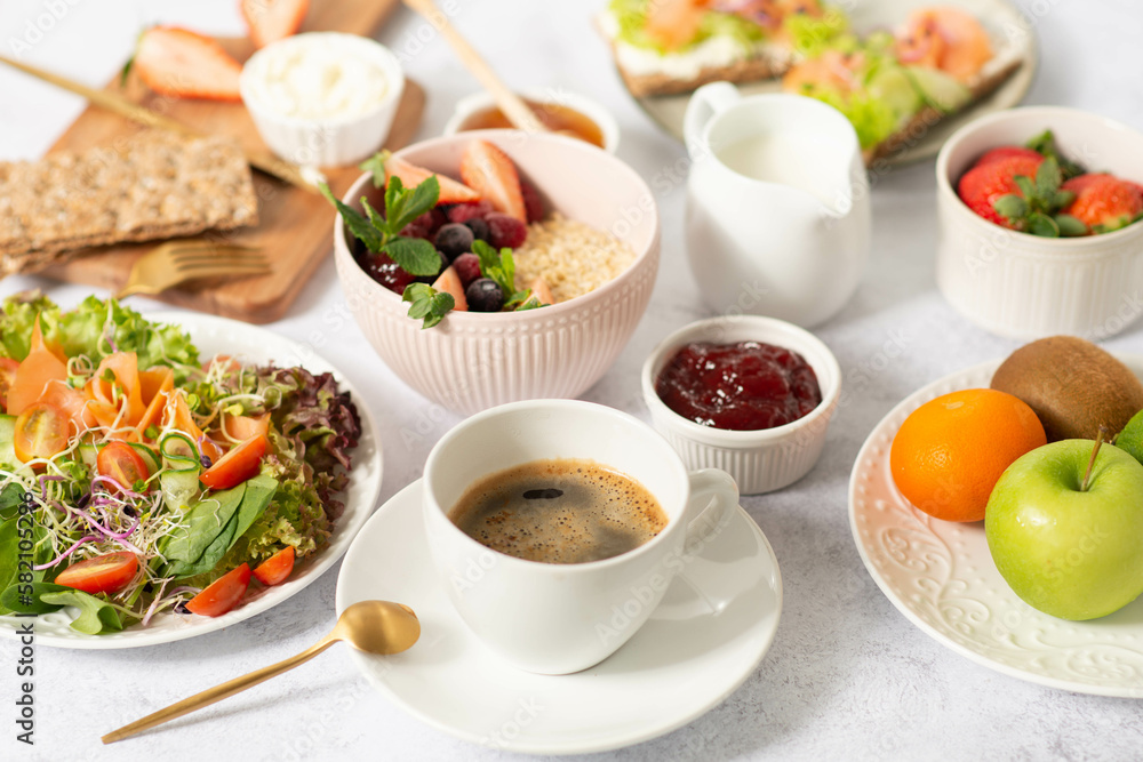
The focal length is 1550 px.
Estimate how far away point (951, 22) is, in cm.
83.4
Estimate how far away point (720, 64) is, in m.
0.85
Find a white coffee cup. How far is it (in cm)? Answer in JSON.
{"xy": [564, 592], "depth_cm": 51.1}
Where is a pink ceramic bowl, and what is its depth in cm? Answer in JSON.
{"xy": [526, 336], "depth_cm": 62.3}
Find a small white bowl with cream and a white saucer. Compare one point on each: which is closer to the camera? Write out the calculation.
Small white bowl with cream: at (322, 96), depth ≈ 81.4 cm
White saucer: at (584, 700), depth ≈ 53.8 cm
Compare the depths: 53.8 < 81.4
Closer to the camera: white saucer
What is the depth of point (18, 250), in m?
0.73
